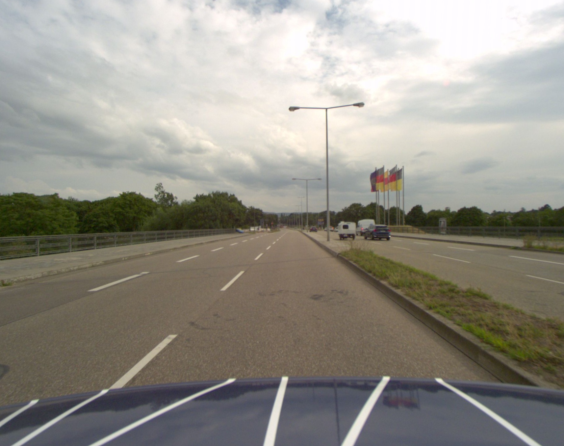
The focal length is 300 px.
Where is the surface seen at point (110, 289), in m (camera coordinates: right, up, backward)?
(-4.97, -1.92, -8.69)

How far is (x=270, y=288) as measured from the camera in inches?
315

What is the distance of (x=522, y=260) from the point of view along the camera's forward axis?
14192 mm

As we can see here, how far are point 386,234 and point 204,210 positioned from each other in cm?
3844

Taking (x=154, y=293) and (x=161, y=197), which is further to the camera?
(x=161, y=197)

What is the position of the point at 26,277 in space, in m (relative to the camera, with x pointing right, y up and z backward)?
(-8.66, -1.84, -10.22)

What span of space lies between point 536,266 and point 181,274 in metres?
14.1

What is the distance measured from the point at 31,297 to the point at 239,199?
60.4 meters

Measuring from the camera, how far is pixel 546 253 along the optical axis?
16.5m

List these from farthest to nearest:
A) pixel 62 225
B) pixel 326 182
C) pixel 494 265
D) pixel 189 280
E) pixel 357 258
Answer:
1. pixel 62 225
2. pixel 326 182
3. pixel 494 265
4. pixel 357 258
5. pixel 189 280

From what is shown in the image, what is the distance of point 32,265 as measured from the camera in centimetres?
1306

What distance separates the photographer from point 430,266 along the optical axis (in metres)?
11.7

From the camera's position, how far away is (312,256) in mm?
15355

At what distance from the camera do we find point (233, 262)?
13.7 metres

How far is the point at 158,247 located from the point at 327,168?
14.2 m

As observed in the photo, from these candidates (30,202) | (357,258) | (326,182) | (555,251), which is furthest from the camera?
(30,202)

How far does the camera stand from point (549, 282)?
28.0ft

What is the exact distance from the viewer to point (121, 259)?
15.4 meters

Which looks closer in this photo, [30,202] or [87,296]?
[87,296]

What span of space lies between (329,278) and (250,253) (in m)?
9.29

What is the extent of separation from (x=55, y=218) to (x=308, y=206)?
55.1 metres

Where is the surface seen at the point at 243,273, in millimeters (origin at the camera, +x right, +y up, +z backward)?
(-1364, -1777, -10523)

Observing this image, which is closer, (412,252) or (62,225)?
(412,252)
